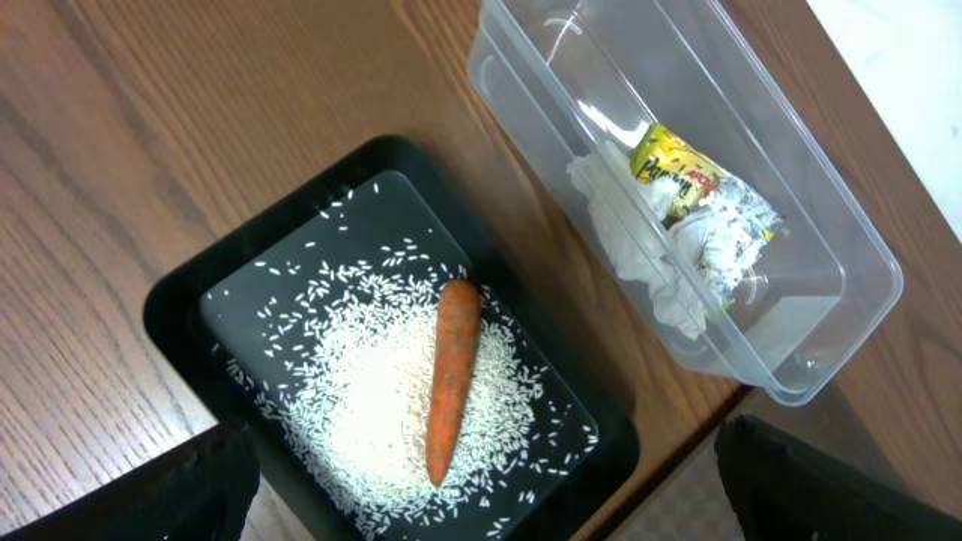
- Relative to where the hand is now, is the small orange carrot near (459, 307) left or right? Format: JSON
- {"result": "left"}
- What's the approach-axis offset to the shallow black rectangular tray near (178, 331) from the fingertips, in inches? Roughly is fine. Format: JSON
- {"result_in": 7}
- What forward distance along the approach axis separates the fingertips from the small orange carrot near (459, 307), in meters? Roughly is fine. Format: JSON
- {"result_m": 0.20}
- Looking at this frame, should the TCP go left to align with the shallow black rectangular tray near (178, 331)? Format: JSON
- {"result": true}
